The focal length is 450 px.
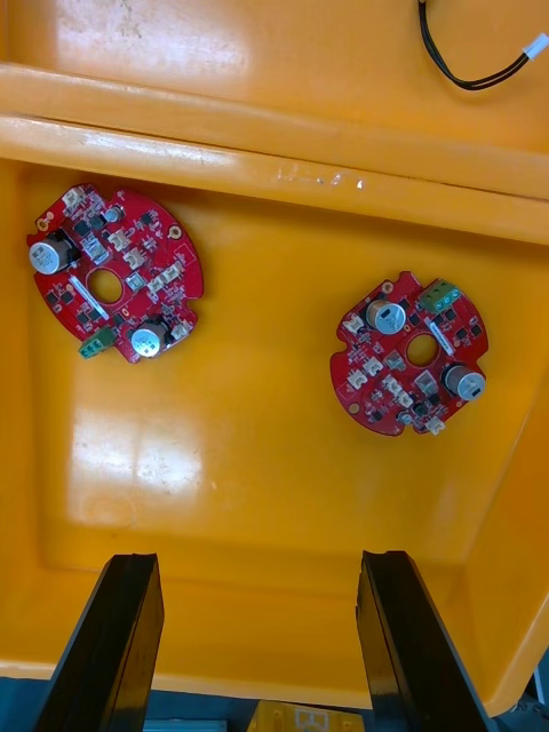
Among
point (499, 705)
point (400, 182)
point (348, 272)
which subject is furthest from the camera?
point (499, 705)

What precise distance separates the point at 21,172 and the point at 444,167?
0.20 m

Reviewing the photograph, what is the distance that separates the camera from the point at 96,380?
0.870 ft

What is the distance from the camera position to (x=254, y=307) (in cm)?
24.8

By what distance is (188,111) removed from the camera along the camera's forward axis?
0.16 metres

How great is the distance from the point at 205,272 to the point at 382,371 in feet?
0.36

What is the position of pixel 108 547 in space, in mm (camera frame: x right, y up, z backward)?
(-109, -135, -315)

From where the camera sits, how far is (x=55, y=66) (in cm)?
20.6

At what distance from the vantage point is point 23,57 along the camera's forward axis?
0.672 ft

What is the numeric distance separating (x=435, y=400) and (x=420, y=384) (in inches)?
0.55

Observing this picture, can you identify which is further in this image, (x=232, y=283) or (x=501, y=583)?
(x=501, y=583)

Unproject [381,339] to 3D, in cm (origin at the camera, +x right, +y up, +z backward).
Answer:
(6.4, 0.9, -24.5)

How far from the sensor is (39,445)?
0.28m

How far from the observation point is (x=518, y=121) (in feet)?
0.70

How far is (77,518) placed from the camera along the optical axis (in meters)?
0.30

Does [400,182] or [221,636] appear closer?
[400,182]

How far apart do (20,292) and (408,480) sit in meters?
0.26

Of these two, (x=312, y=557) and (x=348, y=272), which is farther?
(x=312, y=557)

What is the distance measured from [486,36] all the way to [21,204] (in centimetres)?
23.6

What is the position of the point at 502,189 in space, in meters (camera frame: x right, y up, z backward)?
(0.089, 0.061, -0.165)

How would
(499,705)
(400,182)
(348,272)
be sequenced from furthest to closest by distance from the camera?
(499,705) > (348,272) > (400,182)

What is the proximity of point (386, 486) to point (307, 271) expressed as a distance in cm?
15.2

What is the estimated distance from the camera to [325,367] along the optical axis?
0.858 feet
